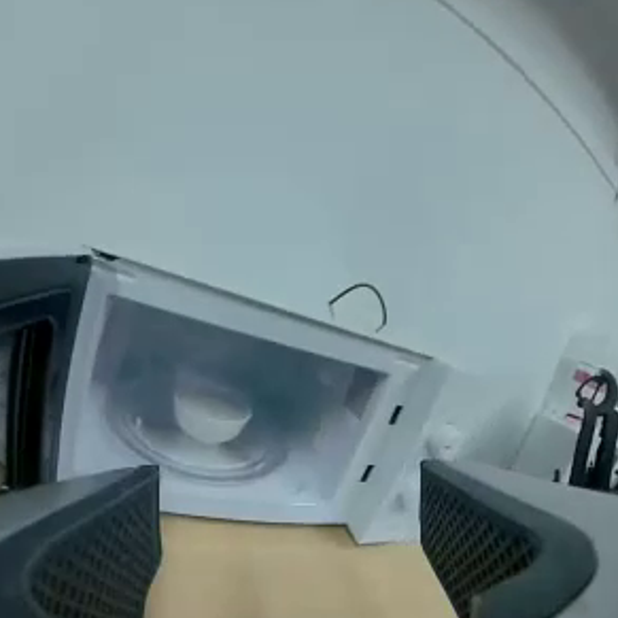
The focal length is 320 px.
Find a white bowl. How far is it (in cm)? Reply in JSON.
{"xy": [209, 413], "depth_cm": 33.8}
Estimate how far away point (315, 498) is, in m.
0.327
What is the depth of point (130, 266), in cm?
22.1
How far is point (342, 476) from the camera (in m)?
0.325
